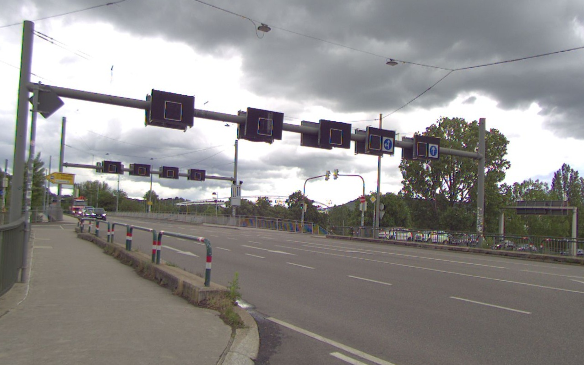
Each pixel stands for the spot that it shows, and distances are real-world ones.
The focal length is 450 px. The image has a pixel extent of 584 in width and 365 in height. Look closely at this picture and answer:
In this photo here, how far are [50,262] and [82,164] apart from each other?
40266 mm

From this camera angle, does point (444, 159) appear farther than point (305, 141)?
Yes

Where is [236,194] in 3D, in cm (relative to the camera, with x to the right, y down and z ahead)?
(-685, 143, 5477)

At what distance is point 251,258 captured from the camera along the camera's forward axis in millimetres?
12879

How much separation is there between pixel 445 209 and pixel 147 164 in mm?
43372

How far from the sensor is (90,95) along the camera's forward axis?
17.3 meters

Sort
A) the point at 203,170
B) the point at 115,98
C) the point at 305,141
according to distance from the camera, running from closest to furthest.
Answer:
the point at 115,98
the point at 305,141
the point at 203,170

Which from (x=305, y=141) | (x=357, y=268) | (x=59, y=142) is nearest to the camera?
(x=357, y=268)

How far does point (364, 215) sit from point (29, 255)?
55.1 metres

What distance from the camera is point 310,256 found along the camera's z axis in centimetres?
1446

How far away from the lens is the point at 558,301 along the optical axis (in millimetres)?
7838

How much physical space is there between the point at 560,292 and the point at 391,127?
53.4 ft

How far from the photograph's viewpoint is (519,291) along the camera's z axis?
8735 millimetres

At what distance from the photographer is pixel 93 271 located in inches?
339

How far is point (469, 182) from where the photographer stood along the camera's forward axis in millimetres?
68531

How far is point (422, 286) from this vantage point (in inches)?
349

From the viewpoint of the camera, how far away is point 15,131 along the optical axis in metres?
15.9

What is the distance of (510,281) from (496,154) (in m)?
67.0

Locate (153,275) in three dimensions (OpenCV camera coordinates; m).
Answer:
(-2.61, 1.69, 8.32)

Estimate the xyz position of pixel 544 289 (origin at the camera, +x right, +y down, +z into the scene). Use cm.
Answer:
(501, 205, 916)

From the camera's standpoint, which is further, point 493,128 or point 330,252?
point 493,128

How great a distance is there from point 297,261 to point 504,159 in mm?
69624
